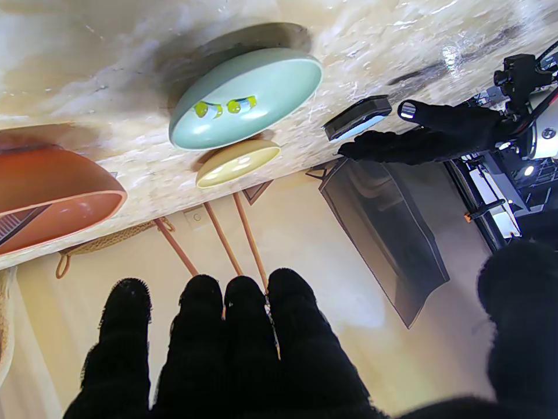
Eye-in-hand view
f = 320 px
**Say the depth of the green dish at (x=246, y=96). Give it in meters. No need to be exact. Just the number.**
0.21

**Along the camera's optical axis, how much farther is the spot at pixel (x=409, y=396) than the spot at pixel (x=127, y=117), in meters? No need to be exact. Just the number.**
0.49

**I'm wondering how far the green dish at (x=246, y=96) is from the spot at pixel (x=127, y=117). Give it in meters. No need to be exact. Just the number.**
0.08

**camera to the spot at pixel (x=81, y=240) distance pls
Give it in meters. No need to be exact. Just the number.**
0.44

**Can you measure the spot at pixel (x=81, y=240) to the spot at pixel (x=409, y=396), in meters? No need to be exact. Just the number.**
0.69

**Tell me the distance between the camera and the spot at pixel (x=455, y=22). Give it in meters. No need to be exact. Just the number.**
0.26

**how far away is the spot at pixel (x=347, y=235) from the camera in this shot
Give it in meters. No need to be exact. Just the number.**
0.78

